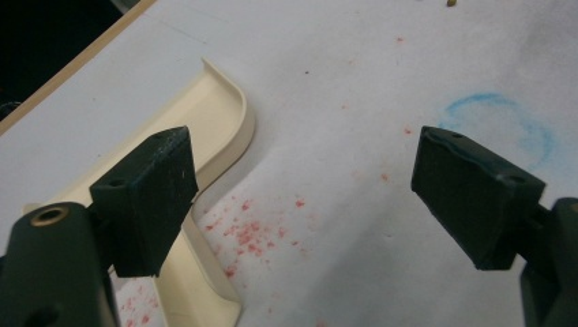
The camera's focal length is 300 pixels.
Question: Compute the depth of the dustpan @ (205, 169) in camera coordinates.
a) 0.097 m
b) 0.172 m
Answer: b) 0.172 m

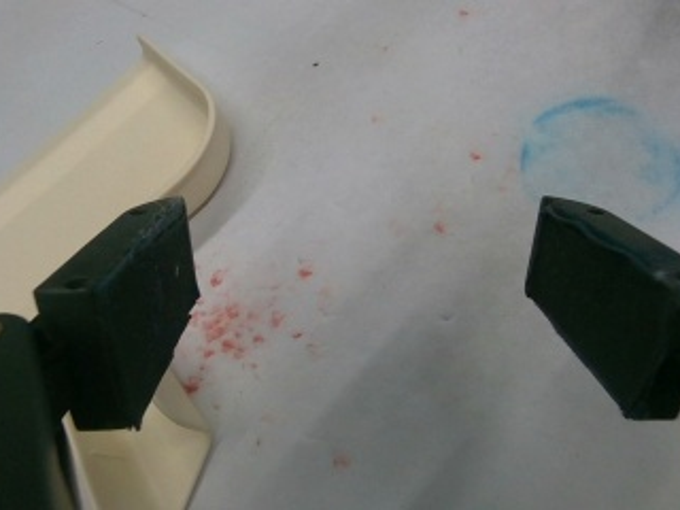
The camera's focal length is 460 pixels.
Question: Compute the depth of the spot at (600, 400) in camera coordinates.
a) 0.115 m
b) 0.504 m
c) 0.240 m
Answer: a) 0.115 m

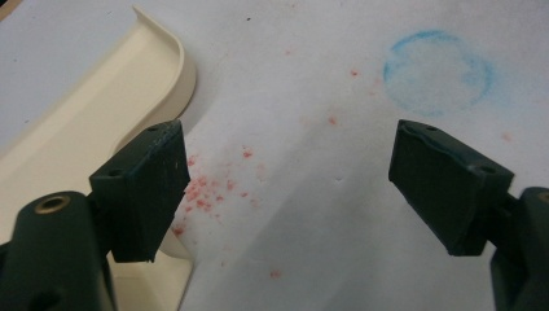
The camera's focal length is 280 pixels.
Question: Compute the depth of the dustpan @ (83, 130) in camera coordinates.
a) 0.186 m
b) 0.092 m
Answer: a) 0.186 m

